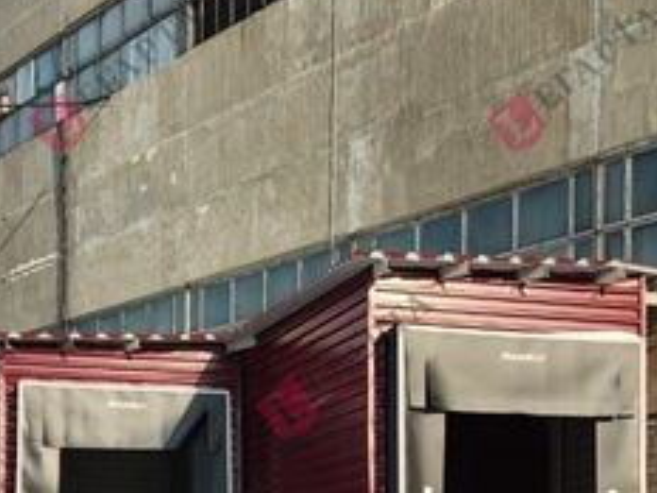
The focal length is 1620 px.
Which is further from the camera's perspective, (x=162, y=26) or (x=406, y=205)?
(x=162, y=26)

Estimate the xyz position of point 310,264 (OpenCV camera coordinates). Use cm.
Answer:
(-29, 29, 2527)

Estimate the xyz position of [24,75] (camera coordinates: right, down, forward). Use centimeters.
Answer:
(-681, -382, 3665)

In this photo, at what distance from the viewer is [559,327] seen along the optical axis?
1642cm

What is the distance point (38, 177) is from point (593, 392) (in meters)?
21.0

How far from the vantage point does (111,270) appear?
1237 inches

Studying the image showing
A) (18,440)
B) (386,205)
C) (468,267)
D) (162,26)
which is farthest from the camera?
(162,26)

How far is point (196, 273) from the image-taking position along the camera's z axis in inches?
1118

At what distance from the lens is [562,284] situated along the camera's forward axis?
649 inches

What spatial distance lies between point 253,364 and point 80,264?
1323 cm

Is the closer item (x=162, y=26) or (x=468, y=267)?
(x=468, y=267)

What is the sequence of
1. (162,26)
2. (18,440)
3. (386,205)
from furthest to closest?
(162,26) → (386,205) → (18,440)

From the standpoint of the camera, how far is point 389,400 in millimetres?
15902

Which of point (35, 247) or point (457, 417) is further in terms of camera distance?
point (35, 247)

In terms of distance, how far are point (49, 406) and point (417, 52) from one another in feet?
23.8

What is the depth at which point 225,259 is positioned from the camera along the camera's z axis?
90.2 ft

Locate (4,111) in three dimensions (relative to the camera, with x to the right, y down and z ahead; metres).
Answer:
(-7.35, -3.04, 37.09)

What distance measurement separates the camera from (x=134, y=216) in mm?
30783

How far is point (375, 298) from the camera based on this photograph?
16.0m

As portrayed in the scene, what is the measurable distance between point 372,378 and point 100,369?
533 cm

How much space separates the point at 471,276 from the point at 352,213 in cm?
794

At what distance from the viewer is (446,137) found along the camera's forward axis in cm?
2199

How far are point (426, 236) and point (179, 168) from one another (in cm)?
794
